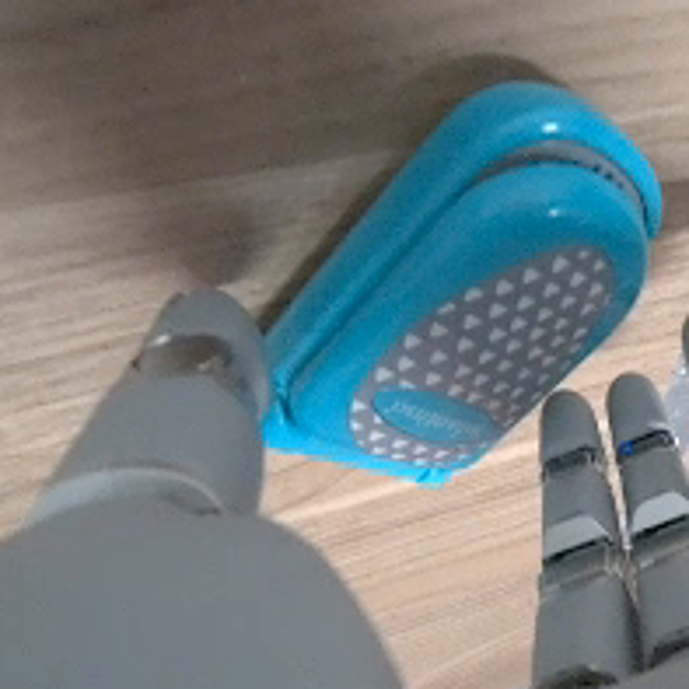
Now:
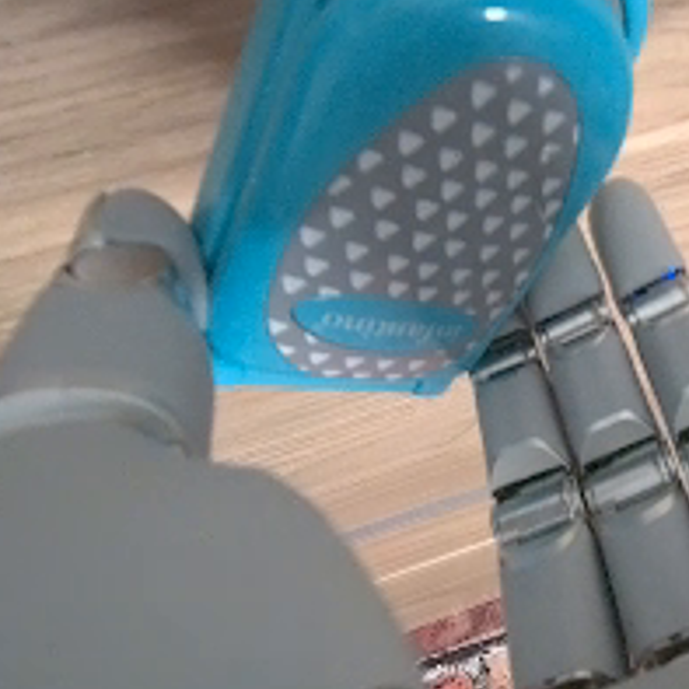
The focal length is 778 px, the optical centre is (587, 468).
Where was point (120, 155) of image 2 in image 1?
out of view
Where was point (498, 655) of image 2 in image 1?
out of view
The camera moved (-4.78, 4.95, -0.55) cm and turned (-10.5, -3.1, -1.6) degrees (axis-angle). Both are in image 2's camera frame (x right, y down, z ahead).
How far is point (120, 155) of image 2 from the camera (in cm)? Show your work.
In image 1: out of view, so can't triangulate
Depth ~ 18.2 cm
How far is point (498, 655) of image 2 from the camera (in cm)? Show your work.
In image 1: out of view, so can't triangulate
Depth ~ 68.0 cm
